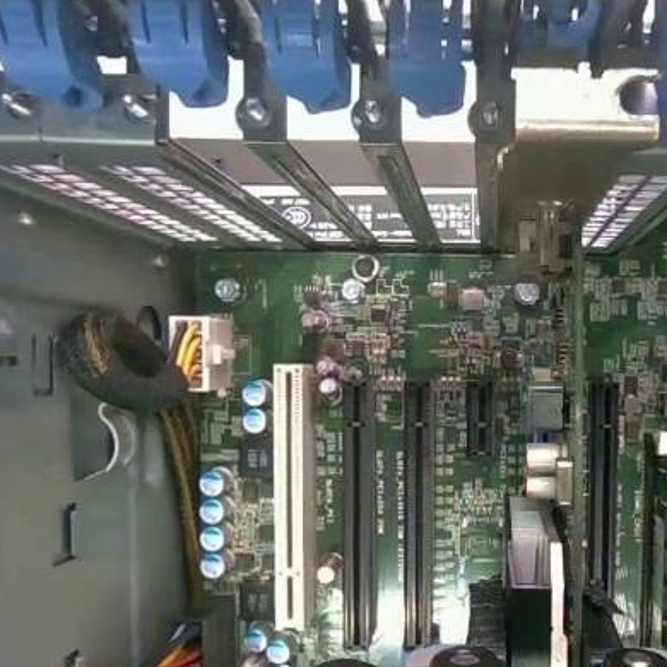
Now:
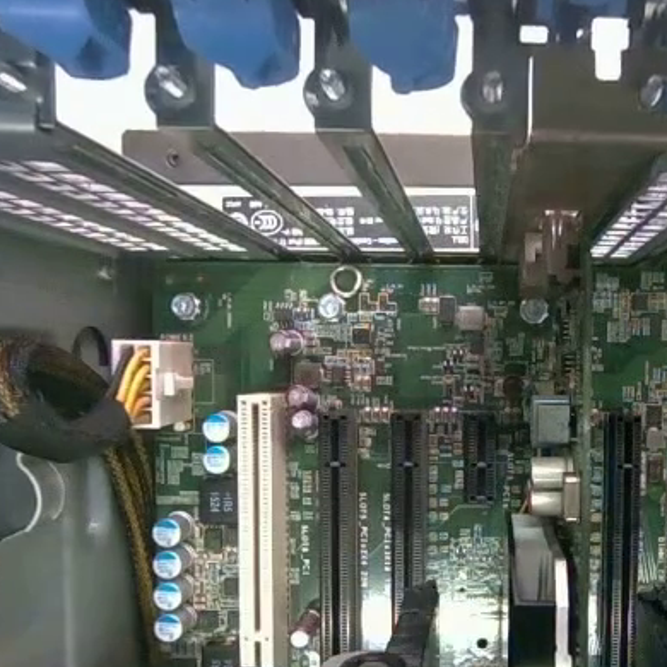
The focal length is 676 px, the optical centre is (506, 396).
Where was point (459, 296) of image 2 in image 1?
[462, 281]
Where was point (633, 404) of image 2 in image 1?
[613, 374]
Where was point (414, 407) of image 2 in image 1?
[424, 377]
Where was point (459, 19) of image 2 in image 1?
[465, 64]
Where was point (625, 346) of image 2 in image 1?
[605, 324]
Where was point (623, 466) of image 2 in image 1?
[603, 426]
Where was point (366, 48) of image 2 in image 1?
[399, 85]
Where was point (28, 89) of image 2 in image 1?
[149, 115]
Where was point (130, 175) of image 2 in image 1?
[208, 177]
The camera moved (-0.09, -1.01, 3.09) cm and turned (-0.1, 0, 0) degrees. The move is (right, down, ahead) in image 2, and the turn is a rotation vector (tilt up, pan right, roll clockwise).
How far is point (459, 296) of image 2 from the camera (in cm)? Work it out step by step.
In image 1: (462, 281)
Lens distortion: small
Without the rotation = (462, 281) rotated by (0.1, 0, 0) degrees = (462, 280)
Disparity in y = 280 - 296 = -16 px
Pixels from centre = 280 - 396 = -116 px
Depth = (focal length * move down - pixels from centre * move ahead) / disparity = (676 * (-1.01) - (-116) * 3.09) / (-16) = (-682.76 - (-358.44)) / (-16) = -324.32 / (-16) = 20.3 cm
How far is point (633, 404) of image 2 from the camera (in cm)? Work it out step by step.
In image 1: (613, 374)
Lens distortion: small
Without the rotation = (613, 374) rotated by (0.1, 0, 0) degrees = (613, 373)
Disparity in y = 373 - 404 = -31 px
Pixels from centre = 373 - 396 = -23 px
Depth = (focal length * move down - pixels from centre * move ahead) / disparity = (676 * (-1.01) - (-23) * 3.09) / (-31) = (-682.76 - (-71.07)) / (-31) = -611.69 / (-31) = 19.7 cm
